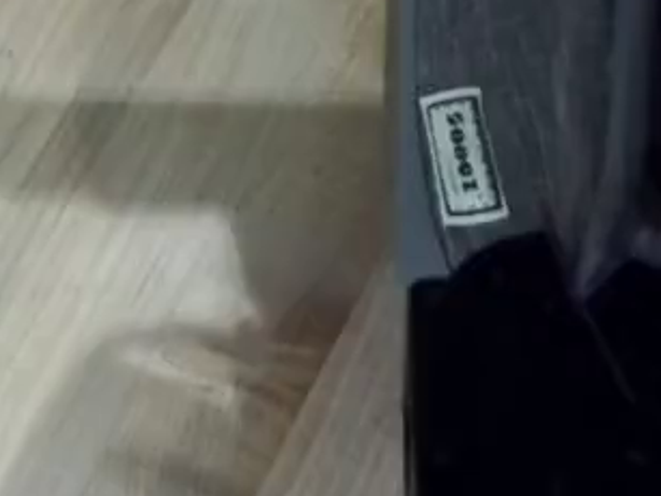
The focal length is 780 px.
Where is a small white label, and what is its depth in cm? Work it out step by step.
Position in the image: (472, 201)
Opposite edges: (450, 92), (476, 223)
Apparent span = √((476 - 450)² + (223 - 92)²) = 134 px
Real span ≈ 3.4 cm
Depth = focal length × real span / apparent span = 780 × 3.4 / 134 = 19.8 cm
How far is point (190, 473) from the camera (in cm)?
23.7
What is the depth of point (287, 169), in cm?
24.8
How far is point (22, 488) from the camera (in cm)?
22.6
